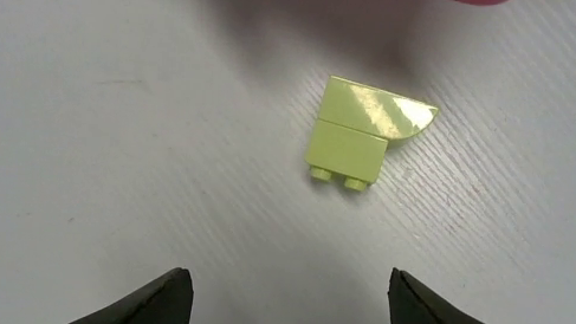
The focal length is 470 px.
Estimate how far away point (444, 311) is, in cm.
10.7
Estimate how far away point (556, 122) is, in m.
0.215
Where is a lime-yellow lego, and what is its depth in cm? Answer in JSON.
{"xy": [362, 118], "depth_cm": 19.2}
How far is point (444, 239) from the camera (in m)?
0.222
